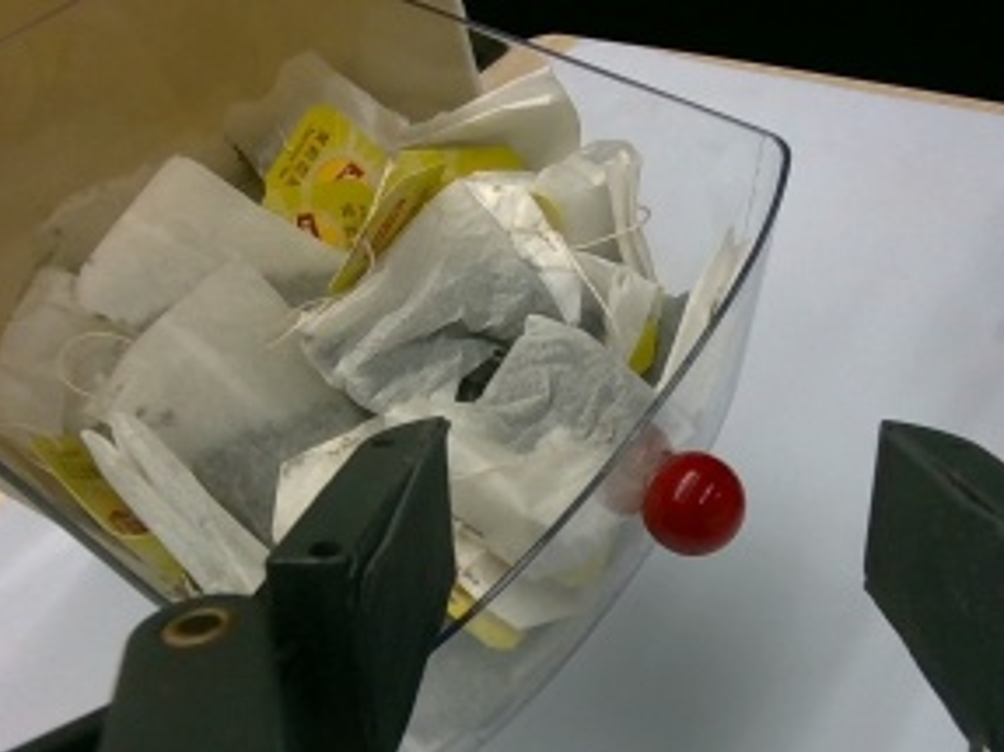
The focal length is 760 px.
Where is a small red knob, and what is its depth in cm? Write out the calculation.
Position in the image: (697, 494)
Edge pixels: (694, 452), (694, 554)
Size in pixels = 554 - 452 = 102 px
Physical size ≈ 1.6 cm
Distance from the camera = focal length × physical size / size in pixels = 760 × 1.6 / 102 = 11.9 cm
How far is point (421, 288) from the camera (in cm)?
14.3
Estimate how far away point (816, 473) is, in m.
0.27
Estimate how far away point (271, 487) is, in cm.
14.4
